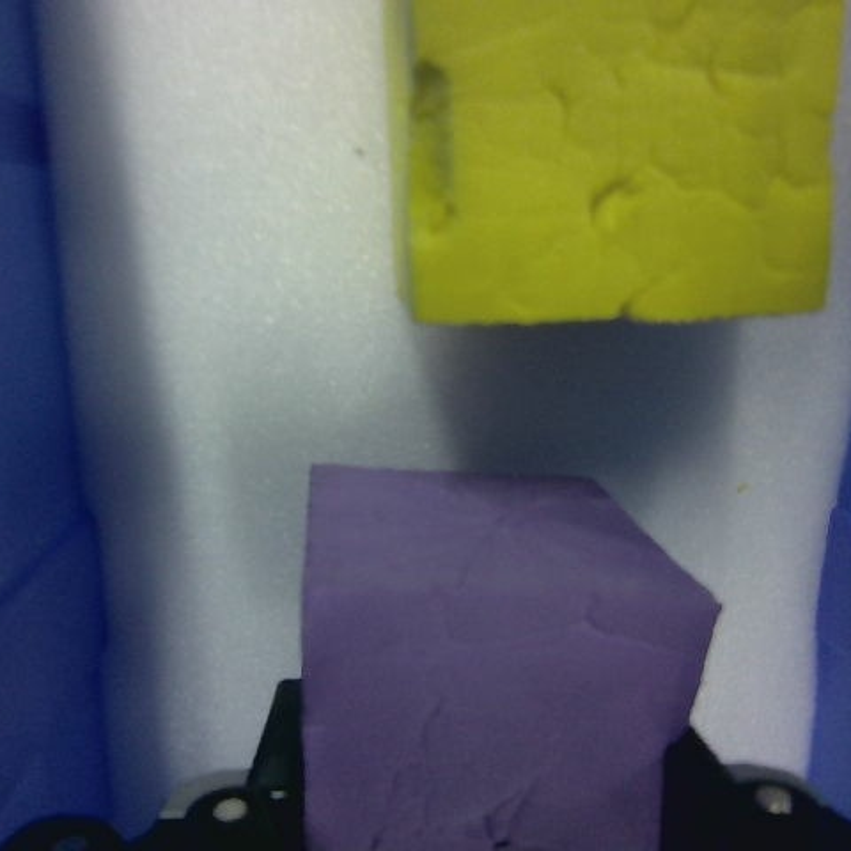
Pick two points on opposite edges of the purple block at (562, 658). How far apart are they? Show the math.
Physical size ≈ 5.9 cm
Opposite edges: (302, 658), (704, 658)
Size in the image = 704 - 302 = 402 px
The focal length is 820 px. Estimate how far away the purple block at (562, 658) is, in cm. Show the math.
Distance from the camera = focal length × physical size / size in the image = 820 × 5.9 / 402 = 12.0 cm
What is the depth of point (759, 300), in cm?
12.0
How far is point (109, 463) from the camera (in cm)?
17.9
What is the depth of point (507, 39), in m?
0.109
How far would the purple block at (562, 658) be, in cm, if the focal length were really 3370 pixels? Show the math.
Distance from the camera = focal length × physical size / size in the image = 3370 × 5.9 / 402 = 49.5 cm
